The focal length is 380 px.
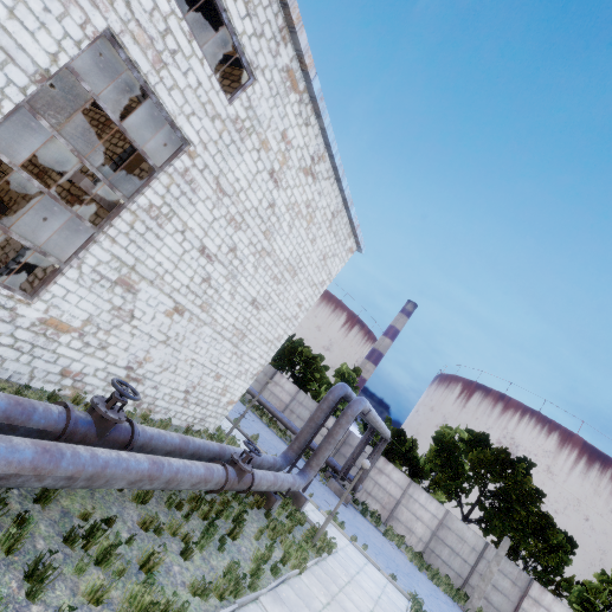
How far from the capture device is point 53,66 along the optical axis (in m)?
6.42

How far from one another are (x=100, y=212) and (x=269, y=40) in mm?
6502

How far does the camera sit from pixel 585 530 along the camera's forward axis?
75.1 m

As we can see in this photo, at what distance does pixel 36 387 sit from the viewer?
944 cm

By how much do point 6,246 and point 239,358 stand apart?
862 centimetres

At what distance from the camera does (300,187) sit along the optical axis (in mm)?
13162

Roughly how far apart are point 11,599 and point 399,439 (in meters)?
32.1

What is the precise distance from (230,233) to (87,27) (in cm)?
614

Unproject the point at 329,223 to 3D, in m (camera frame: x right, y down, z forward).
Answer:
(0.98, -3.55, 15.78)

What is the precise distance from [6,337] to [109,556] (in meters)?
5.18

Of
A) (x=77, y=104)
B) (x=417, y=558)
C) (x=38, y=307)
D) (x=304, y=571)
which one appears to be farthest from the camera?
(x=417, y=558)

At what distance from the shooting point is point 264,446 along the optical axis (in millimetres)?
22855

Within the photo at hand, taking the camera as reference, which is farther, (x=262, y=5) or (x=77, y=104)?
(x=77, y=104)

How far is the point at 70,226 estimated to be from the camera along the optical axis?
34.6 feet

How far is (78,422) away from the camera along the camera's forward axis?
261 inches

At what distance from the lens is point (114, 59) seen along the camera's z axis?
776 centimetres

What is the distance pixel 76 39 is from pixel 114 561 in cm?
898

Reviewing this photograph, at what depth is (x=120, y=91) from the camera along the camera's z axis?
43.1 feet

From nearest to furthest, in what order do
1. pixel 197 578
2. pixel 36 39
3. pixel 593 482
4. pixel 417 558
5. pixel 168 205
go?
pixel 36 39
pixel 197 578
pixel 168 205
pixel 417 558
pixel 593 482

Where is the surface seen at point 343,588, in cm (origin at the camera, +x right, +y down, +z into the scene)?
(118, 885, 1261)

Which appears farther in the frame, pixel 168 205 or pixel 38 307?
pixel 168 205

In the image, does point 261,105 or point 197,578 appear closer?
point 197,578

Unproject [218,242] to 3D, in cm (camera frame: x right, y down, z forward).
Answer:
(-272, -201, 1154)
